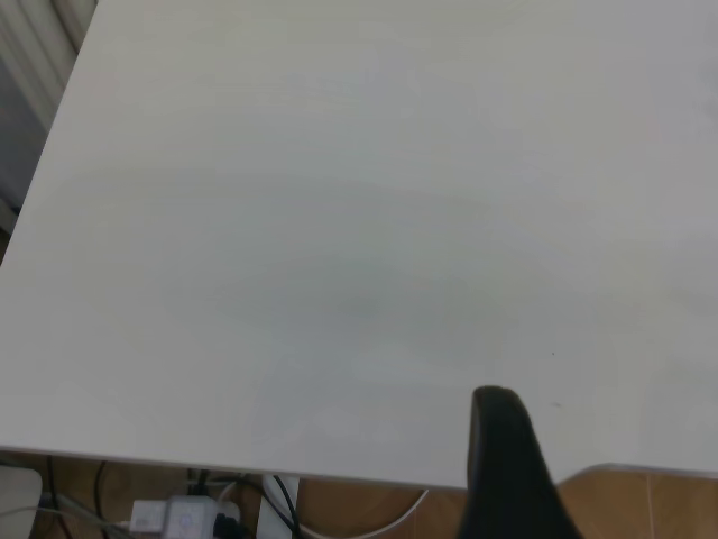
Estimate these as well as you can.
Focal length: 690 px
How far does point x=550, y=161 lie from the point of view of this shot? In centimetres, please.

approx. 56.9 centimetres

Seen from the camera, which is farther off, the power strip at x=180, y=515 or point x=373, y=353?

the power strip at x=180, y=515

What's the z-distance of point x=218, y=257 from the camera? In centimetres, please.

approx. 53.0 centimetres

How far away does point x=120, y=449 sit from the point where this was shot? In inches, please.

approx. 18.2 inches

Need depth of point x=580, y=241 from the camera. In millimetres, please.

approx. 535 millimetres

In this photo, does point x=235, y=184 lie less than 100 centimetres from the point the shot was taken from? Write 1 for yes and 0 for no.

1

